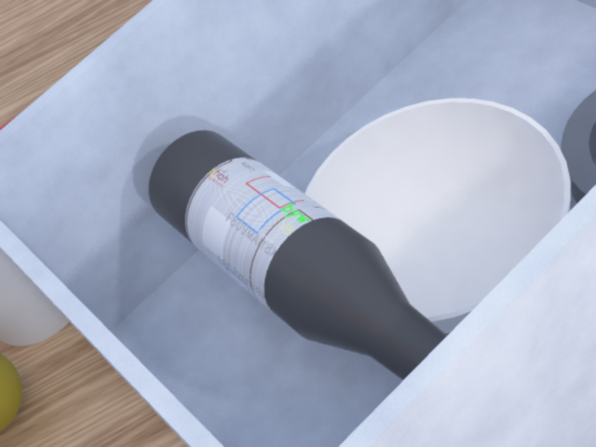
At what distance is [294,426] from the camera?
0.62m

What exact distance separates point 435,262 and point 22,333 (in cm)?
27.6

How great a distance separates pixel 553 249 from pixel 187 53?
0.954 feet

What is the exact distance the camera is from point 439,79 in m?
0.75

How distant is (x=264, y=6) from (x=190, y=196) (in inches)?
5.45

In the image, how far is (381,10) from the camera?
2.410 ft

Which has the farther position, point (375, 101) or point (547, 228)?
point (375, 101)

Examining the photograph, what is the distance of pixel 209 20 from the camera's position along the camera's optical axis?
0.65 meters

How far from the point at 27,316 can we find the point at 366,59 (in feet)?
0.92

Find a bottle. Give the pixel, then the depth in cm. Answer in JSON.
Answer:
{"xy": [289, 251], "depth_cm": 54.8}

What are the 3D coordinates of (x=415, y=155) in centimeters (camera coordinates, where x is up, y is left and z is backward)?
(4.2, -7.2, -67.8)

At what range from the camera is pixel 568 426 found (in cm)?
51.8

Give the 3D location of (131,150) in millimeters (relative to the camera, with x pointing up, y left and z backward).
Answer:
(43, 99, -655)

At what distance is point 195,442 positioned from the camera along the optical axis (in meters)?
0.44

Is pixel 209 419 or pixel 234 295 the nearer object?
pixel 209 419

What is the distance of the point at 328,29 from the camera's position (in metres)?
0.71

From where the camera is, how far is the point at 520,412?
478 mm

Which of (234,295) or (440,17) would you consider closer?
(234,295)
